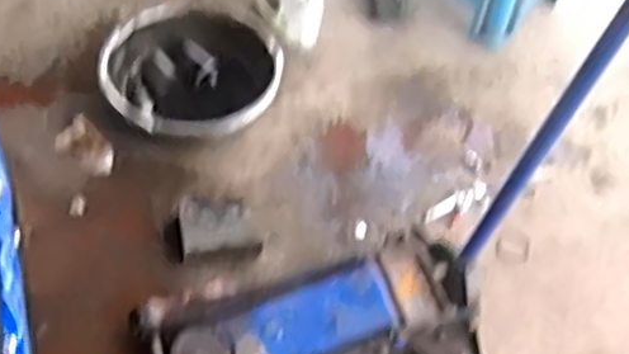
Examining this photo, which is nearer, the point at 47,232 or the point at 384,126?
the point at 47,232

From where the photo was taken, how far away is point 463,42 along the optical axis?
2094mm

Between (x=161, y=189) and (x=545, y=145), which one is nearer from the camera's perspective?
(x=545, y=145)

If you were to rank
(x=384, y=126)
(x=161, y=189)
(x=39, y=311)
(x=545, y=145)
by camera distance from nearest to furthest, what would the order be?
(x=545, y=145), (x=39, y=311), (x=161, y=189), (x=384, y=126)

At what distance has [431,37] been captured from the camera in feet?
6.904

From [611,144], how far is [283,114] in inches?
31.10

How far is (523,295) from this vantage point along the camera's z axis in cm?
164.5

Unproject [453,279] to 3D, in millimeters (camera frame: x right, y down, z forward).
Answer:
(257, 190, 1497)

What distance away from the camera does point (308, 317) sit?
1.464 metres

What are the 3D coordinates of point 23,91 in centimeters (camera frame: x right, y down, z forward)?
(-66.7, -19.5, 186.5)

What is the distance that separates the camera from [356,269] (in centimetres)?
150.2

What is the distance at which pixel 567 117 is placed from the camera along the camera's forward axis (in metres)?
1.163

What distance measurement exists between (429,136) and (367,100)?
0.174 m

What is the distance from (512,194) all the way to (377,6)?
95.9cm

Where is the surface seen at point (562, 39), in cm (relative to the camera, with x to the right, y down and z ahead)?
(62.4, -34.5, 203.8)

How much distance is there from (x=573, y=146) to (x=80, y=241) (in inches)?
45.36

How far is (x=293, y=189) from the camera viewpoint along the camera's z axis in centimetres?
176.8

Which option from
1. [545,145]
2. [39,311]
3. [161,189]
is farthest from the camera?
[161,189]

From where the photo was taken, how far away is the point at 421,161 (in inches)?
72.85

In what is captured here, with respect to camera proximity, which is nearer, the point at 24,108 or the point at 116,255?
the point at 116,255

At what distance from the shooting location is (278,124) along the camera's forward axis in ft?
6.122

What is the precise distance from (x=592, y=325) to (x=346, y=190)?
22.71 inches

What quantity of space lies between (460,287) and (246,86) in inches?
26.91
